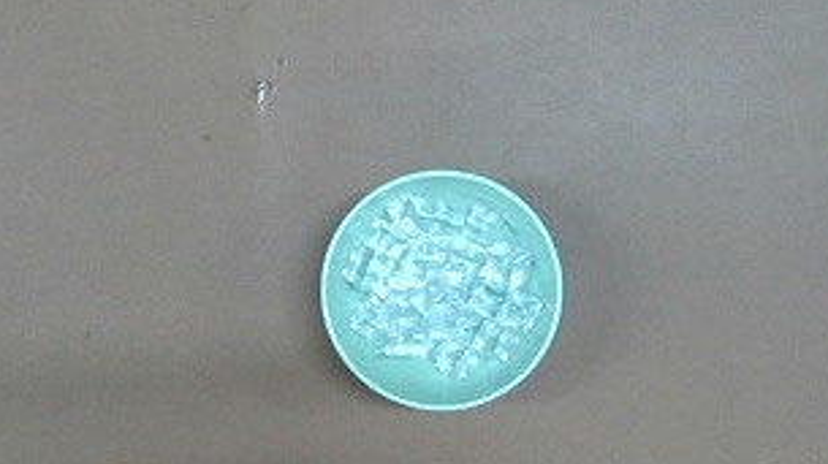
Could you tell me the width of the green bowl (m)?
Around 0.136 m.
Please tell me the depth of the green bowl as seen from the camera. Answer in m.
Around 0.613 m.
